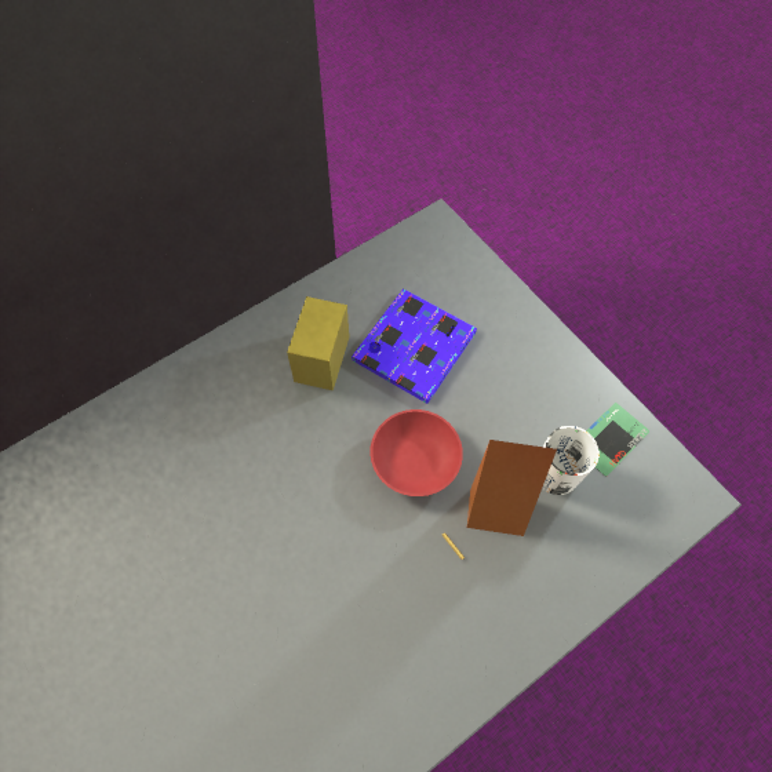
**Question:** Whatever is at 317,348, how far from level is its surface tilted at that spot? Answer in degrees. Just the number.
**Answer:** 0

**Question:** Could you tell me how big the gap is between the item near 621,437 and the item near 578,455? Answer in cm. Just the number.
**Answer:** 1.1

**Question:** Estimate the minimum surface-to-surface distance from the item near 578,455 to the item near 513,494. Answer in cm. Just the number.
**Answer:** 2.1

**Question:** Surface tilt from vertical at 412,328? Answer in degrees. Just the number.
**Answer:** 90

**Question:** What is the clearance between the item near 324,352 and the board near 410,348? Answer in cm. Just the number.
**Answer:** 1.2

